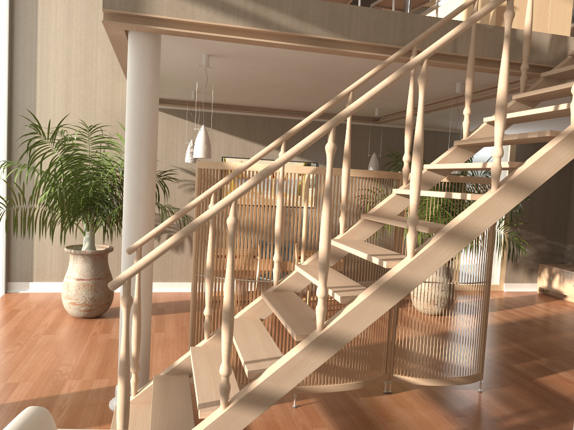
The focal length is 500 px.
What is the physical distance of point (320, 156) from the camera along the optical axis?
687 cm

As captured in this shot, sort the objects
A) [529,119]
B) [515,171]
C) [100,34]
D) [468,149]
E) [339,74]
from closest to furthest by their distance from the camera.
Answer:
1. [515,171]
2. [529,119]
3. [468,149]
4. [339,74]
5. [100,34]

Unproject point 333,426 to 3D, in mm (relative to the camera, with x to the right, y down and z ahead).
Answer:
(294, 1344, 3156)

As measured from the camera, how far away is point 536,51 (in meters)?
3.57

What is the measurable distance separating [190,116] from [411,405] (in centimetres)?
445

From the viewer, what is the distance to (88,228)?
5147mm

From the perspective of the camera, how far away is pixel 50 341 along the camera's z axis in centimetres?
442

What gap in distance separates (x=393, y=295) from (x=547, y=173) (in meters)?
0.98

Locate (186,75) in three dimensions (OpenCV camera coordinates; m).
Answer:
(-0.95, -1.32, 4.68)

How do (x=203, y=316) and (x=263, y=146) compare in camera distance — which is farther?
(x=263, y=146)

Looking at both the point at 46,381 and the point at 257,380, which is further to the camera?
the point at 46,381

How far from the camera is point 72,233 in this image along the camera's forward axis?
20.3ft

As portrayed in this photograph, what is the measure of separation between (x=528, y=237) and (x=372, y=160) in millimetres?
3362

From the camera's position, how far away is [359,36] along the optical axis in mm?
3256

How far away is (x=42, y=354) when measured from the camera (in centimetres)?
411

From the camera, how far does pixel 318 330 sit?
2.23m

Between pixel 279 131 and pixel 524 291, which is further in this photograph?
pixel 524 291

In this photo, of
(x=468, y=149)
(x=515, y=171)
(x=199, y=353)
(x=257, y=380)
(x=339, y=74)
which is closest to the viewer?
(x=257, y=380)

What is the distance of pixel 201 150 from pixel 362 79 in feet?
4.53

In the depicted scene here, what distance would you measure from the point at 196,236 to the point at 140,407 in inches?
44.1

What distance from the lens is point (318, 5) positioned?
3174 mm

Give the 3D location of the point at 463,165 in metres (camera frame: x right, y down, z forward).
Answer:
(1.01, -0.28, 2.84)

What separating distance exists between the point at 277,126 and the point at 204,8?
370cm
